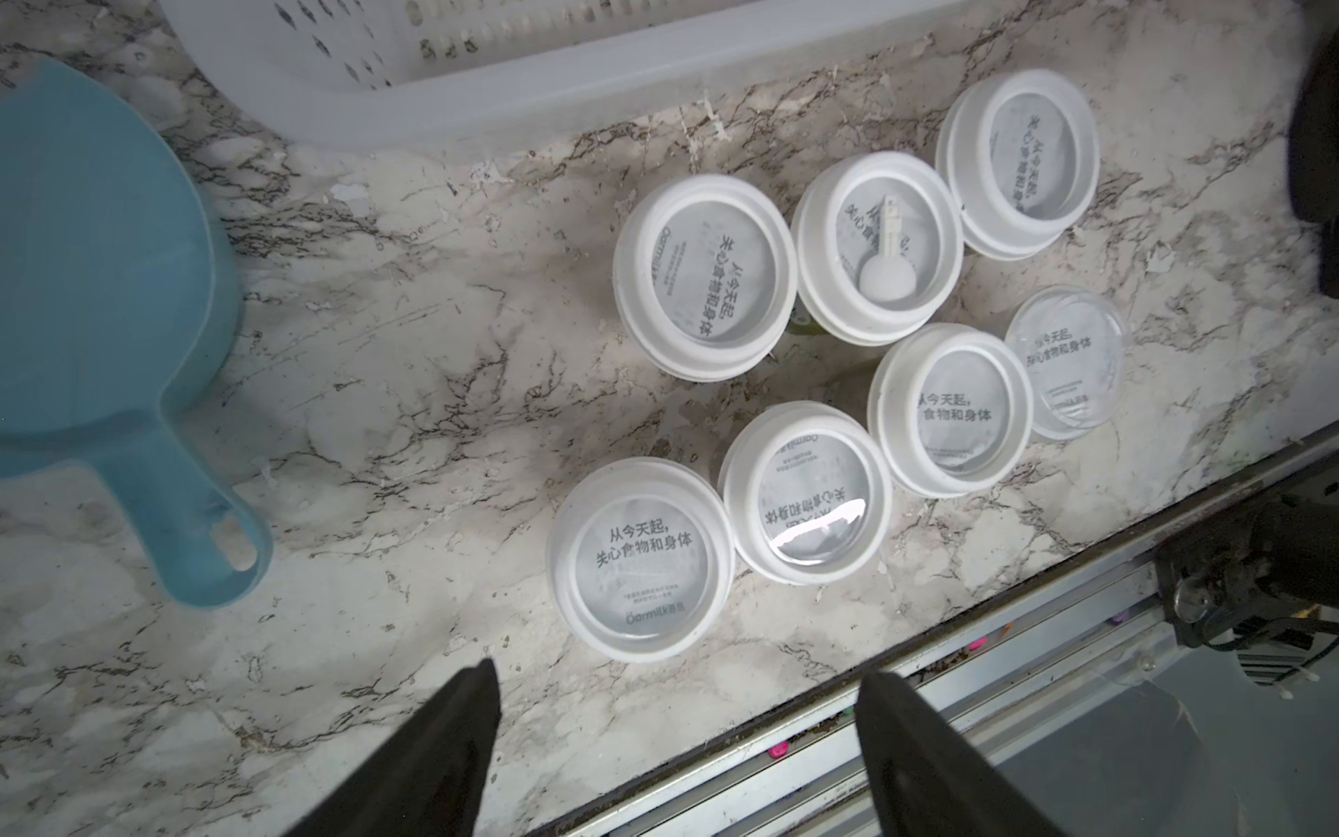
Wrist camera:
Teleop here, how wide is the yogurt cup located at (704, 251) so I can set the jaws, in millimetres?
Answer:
approx. 67 mm
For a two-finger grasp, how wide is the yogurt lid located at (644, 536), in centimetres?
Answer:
approx. 6.6 cm
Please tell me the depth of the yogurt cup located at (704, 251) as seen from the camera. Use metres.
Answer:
approx. 0.169 m
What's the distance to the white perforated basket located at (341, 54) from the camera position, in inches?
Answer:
approx. 7.2 in
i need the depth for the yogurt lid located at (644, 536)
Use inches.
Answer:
approx. 6.5 in
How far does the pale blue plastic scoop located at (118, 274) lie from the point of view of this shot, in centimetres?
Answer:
approx. 19.3 cm
